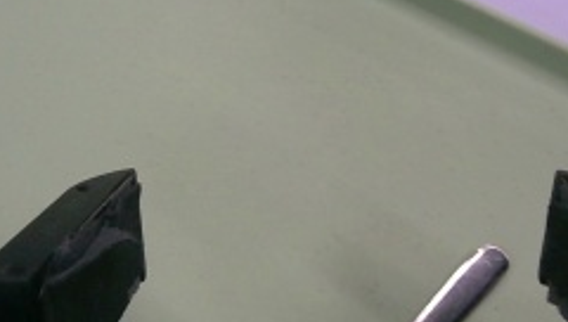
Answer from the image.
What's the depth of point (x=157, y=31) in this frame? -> 20.2cm.
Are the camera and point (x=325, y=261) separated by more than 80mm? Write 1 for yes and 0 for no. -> 1
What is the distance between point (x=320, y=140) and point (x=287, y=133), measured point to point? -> 1.2cm.
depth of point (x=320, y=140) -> 17.4cm.
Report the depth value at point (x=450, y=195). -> 16.0cm.
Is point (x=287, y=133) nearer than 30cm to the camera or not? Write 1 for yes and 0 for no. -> 1
